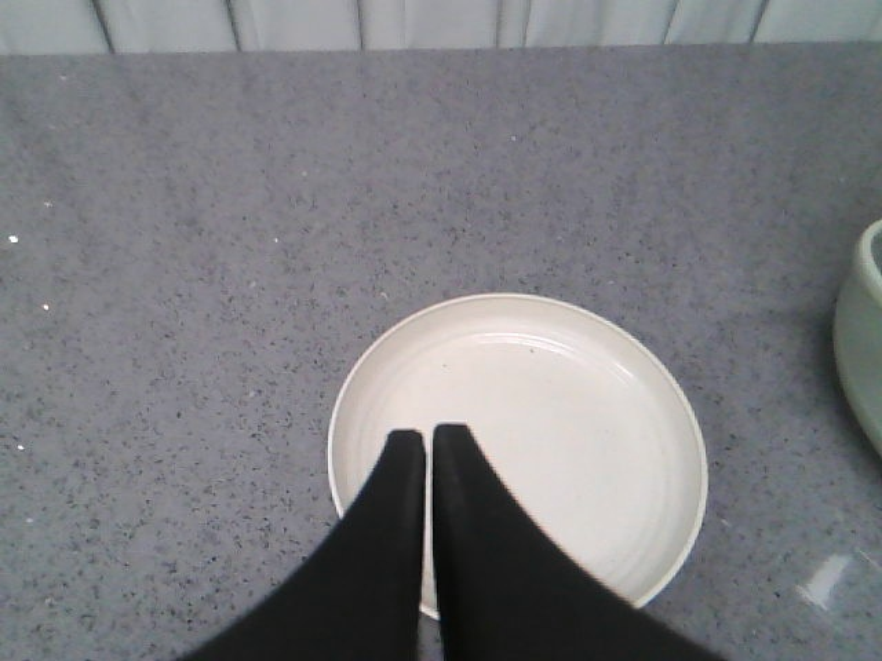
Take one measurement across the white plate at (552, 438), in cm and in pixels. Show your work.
Physical size ≈ 19.5 cm
Opposite edges: (349, 375), (706, 487)
Size in the image = √((706 - 349)² + (487 - 375)²) = 374 px
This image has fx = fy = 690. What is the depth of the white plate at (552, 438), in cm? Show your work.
Distance from the camera = focal length × physical size / size in the image = 690 × 19.5 / 374 = 36.0 cm
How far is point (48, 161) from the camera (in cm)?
56.8
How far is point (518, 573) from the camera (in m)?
0.07
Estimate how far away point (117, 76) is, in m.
0.65
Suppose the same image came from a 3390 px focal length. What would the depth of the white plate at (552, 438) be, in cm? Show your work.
Distance from the camera = focal length × physical size / size in the image = 3390 × 19.5 / 374 = 176.8 cm
